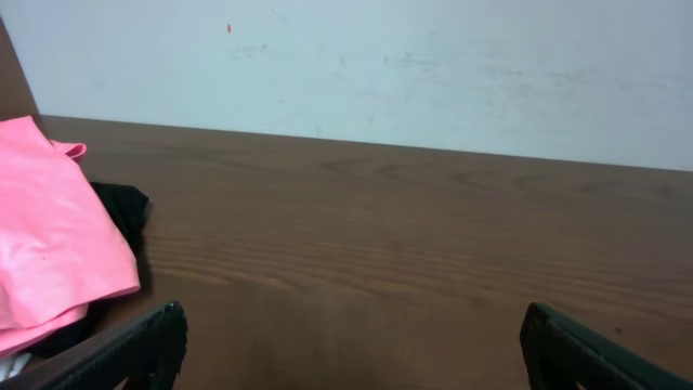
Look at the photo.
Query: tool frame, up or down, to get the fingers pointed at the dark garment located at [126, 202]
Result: Down
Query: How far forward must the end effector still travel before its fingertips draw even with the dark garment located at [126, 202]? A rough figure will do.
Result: 25 centimetres
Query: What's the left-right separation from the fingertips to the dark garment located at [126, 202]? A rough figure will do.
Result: Left by 23 centimetres
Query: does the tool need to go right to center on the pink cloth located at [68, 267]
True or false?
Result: False
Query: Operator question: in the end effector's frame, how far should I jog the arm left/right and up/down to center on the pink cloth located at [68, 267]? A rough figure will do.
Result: Left by 21 centimetres, down by 9 centimetres
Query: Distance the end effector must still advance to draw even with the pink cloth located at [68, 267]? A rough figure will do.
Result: 13 centimetres
